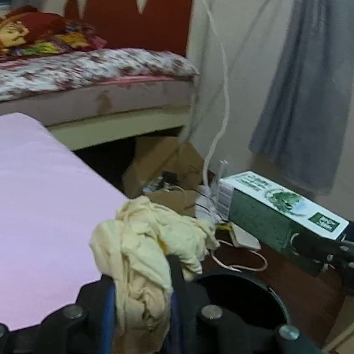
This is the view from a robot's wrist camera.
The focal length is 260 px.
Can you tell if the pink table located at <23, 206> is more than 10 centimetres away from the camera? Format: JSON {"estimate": true}
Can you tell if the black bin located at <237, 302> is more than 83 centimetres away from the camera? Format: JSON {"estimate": false}
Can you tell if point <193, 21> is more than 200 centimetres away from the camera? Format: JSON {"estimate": false}
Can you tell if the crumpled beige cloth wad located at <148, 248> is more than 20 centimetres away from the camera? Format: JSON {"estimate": false}
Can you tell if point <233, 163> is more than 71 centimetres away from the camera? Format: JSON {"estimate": true}
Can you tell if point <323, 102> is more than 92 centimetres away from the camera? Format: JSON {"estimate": false}
